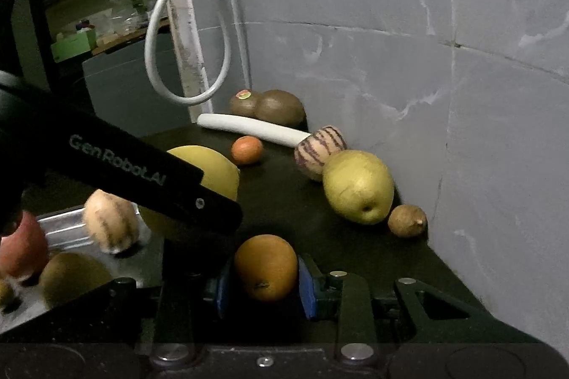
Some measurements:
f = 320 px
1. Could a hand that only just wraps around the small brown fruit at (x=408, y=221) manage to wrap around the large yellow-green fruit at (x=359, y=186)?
No.
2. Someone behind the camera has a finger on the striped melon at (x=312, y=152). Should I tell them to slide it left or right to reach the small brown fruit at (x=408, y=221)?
Right.
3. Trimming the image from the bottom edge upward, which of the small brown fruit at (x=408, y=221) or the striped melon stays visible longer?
The striped melon.
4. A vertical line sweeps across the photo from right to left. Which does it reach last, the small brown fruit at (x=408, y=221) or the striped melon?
The striped melon.
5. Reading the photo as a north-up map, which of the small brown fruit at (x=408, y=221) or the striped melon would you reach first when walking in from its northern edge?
The striped melon.
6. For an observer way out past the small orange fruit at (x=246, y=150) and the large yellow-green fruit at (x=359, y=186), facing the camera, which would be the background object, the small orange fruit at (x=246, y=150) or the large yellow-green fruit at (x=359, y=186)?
The large yellow-green fruit.
